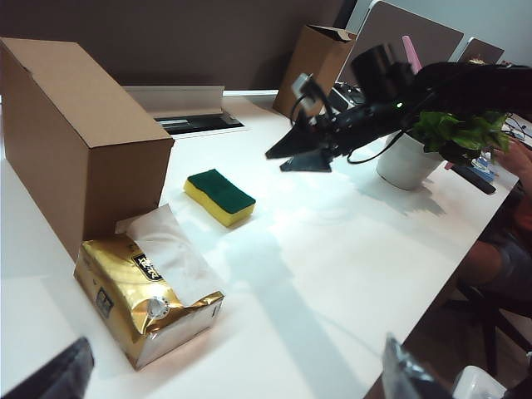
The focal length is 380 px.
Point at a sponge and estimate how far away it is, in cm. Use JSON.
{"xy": [213, 191], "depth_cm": 61.5}
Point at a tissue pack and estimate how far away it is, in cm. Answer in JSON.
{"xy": [141, 309], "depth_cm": 36.7}
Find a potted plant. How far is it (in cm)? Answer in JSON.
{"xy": [442, 136], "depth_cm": 81.8}
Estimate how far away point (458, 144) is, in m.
0.80
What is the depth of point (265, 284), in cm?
53.4
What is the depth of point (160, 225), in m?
0.46
